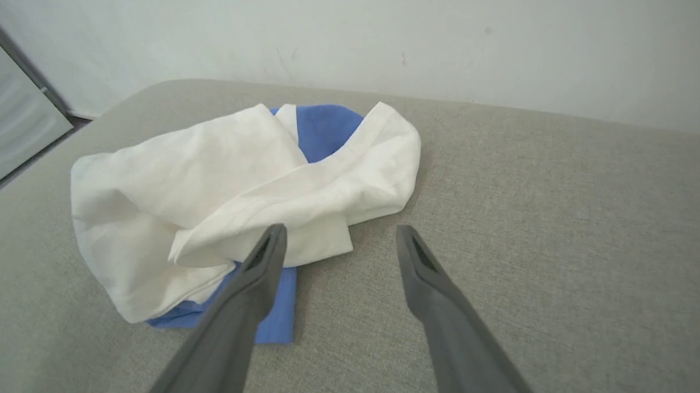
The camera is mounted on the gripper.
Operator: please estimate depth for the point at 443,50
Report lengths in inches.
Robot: 18.0
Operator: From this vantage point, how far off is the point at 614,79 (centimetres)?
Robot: 38.7
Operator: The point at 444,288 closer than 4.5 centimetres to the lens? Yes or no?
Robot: no
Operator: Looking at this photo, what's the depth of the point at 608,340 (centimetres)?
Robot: 16.3
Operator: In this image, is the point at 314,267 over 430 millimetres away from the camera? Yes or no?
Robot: no
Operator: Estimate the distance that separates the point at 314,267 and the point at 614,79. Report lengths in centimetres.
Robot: 47.5
